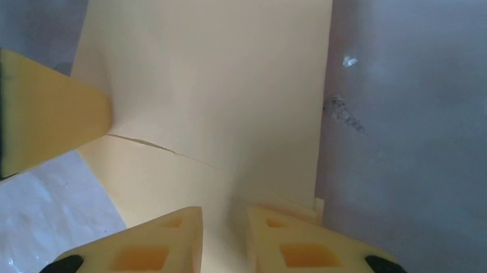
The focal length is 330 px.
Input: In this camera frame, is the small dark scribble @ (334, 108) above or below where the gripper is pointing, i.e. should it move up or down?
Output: up
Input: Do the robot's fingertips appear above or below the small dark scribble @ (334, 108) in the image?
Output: below
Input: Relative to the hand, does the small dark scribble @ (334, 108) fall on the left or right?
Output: right
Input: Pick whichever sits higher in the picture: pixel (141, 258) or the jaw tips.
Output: the jaw tips
